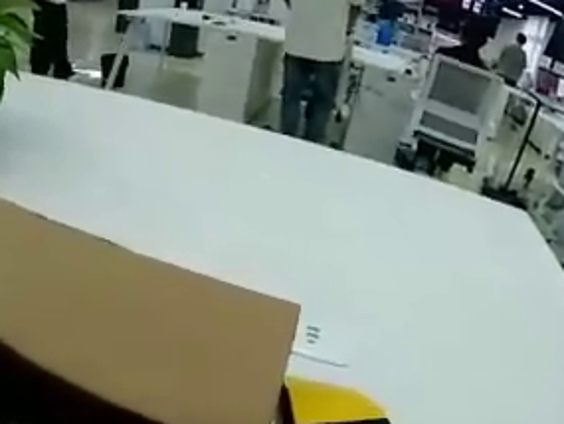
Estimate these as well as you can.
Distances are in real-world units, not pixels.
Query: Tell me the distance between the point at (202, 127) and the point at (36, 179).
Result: 40.6 cm or so.
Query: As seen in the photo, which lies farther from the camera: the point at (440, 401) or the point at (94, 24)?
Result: That would be the point at (94, 24).
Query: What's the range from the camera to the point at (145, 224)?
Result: About 52.5 cm from the camera.
